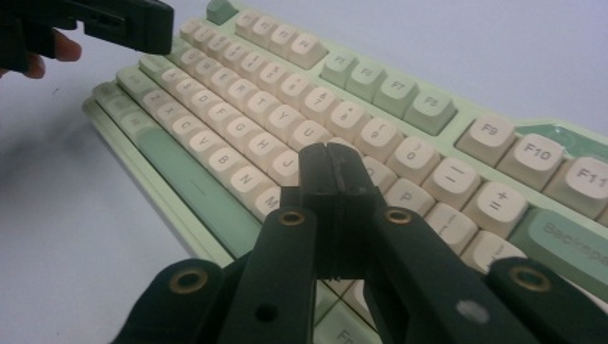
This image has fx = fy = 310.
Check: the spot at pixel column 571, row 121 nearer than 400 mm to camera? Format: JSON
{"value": true}
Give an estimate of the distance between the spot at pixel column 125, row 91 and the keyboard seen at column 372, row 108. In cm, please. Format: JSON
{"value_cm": 16.6}
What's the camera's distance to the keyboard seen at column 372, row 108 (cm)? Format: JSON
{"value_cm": 15.9}
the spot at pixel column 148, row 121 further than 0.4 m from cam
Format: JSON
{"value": false}
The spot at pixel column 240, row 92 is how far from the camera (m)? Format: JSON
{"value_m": 0.180}
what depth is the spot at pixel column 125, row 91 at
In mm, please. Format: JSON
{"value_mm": 211}
